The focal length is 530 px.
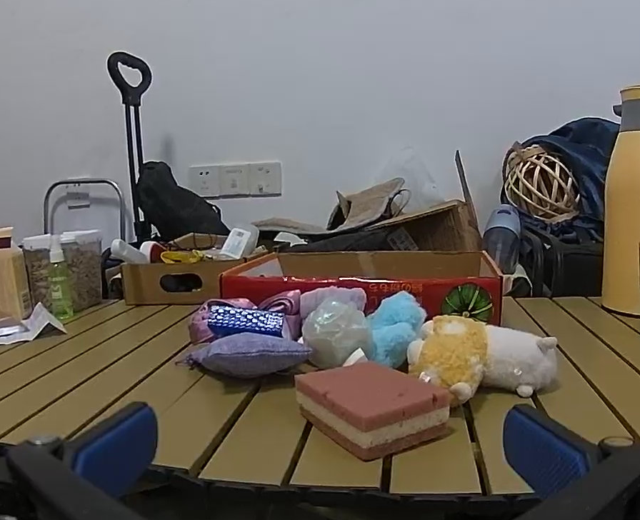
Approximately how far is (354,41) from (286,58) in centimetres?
18.5

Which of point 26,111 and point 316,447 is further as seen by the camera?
point 26,111

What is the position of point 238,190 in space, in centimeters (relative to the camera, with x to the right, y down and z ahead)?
(-21.8, -18.6, 139.9)

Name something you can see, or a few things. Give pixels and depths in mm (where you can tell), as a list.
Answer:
- fluffy light-blue puff (397, 325): 476 mm
- yellow-and-white plush animal (481, 353): 402 mm
- blue sparkly roll (246, 321): 486 mm
- pink-and-cream layered sponge block (374, 411): 319 mm
- lavender fabric sachet (253, 355): 434 mm
- pale green mesh bath puff (336, 336)

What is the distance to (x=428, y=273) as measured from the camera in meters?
0.78

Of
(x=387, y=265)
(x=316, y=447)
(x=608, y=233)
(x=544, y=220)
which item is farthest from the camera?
(x=544, y=220)

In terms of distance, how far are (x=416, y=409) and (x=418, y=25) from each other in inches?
46.82

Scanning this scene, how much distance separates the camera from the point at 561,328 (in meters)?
0.58

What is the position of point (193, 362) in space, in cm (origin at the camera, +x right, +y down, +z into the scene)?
(-12.4, 10.0, 50.5)

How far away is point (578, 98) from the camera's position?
48.19 inches

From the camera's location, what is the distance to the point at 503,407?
38.4cm

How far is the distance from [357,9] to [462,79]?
32.9 centimetres

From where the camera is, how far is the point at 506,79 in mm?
1250

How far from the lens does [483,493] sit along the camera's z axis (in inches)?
10.68

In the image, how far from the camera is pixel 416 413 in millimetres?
327

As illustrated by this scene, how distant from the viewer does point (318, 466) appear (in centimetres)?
31.1

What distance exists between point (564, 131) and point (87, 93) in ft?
4.30

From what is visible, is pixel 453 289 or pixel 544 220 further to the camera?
pixel 544 220
